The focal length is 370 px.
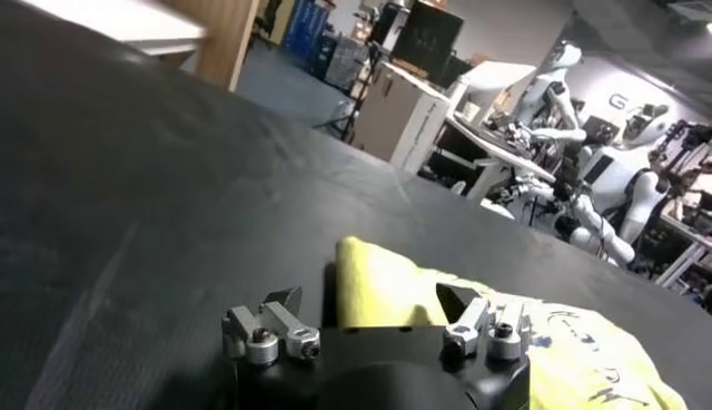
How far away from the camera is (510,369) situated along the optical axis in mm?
145

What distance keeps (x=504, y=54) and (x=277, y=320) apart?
7.61m

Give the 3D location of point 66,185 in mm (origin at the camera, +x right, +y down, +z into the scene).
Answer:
(-185, -13, 230)

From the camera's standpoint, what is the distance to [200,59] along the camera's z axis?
104.8 cm

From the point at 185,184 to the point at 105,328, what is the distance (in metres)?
0.15

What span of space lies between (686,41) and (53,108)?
825.2cm

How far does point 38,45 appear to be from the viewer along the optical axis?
1.275 ft

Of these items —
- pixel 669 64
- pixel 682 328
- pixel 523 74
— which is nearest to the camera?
pixel 682 328

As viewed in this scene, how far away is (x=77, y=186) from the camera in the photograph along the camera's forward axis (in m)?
0.23

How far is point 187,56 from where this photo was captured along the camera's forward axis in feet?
3.30

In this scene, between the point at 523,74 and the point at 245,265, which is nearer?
the point at 245,265

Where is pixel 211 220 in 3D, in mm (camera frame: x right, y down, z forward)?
(-105, 10, 267)

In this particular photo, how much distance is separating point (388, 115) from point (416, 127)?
21.8 cm

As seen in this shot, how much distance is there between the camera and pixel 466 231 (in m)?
0.48

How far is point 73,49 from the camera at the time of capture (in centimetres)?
42.2

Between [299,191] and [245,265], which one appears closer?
[245,265]

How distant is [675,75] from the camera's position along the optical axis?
598.6cm

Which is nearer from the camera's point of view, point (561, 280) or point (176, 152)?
point (176, 152)

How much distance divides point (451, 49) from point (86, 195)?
2.09m

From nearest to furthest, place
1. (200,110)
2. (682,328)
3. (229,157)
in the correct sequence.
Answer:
(229,157), (200,110), (682,328)

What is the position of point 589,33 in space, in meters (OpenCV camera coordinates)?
(4.010, -2.948, 6.223)

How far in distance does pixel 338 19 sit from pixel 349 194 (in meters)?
7.12

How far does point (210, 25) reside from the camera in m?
1.03
